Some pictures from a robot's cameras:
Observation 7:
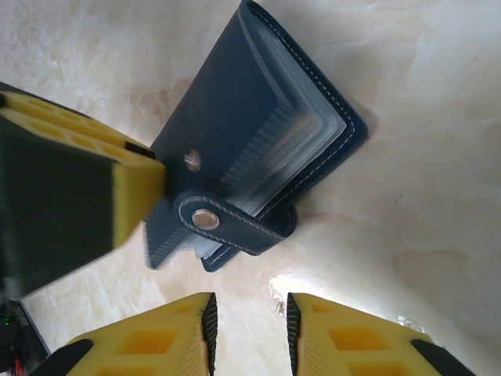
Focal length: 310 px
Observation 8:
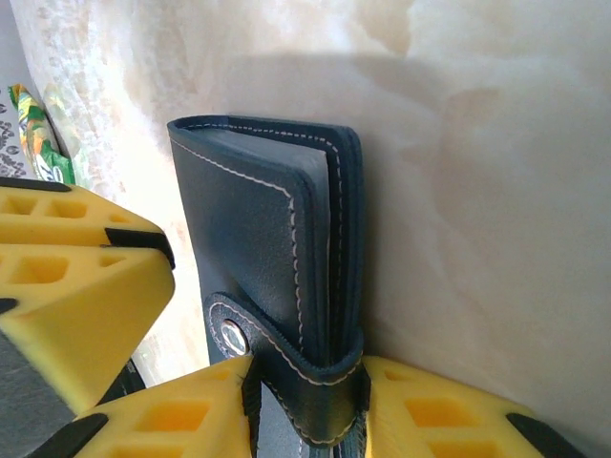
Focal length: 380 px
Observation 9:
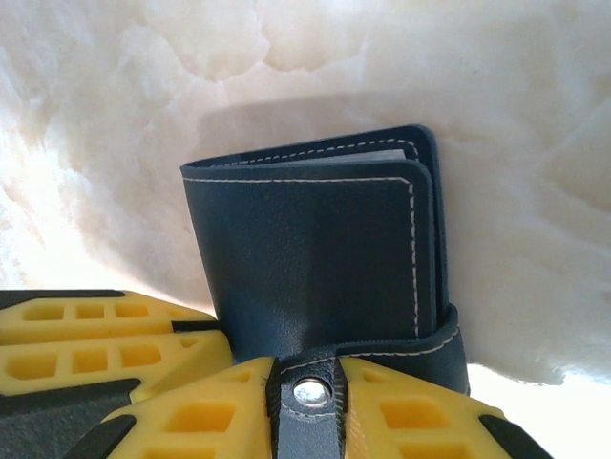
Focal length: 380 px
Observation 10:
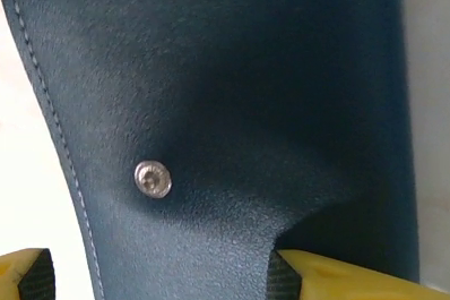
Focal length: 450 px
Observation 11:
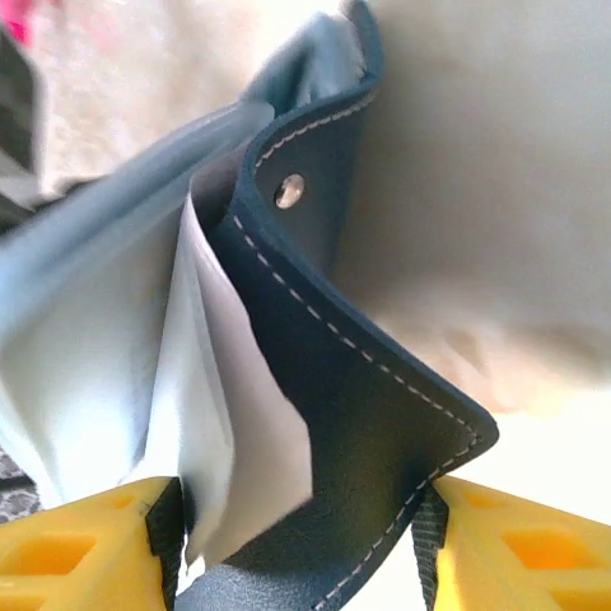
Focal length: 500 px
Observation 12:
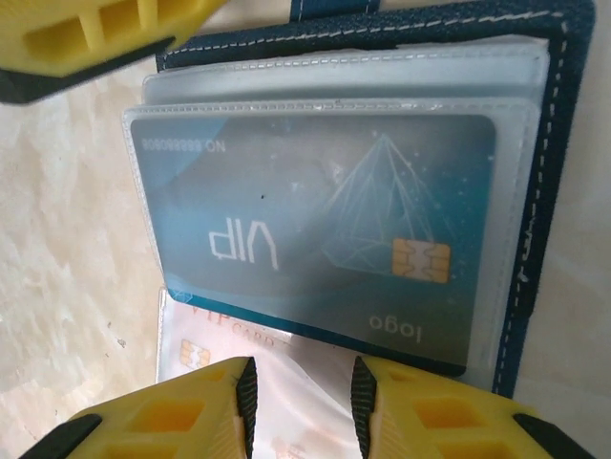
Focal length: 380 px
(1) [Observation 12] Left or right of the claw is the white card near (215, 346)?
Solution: left
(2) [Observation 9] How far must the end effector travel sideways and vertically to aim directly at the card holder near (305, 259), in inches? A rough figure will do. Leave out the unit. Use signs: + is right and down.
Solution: +0, -1
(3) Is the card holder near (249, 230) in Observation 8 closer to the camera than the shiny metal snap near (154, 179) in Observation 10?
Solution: yes
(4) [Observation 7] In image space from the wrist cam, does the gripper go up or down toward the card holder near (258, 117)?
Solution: up
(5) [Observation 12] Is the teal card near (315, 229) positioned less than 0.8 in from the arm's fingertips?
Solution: no
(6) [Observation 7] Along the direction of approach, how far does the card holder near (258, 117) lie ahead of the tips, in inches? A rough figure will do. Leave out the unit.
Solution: 1
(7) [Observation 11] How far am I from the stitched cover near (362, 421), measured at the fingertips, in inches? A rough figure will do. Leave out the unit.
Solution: 1
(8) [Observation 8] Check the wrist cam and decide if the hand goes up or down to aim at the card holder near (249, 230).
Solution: up
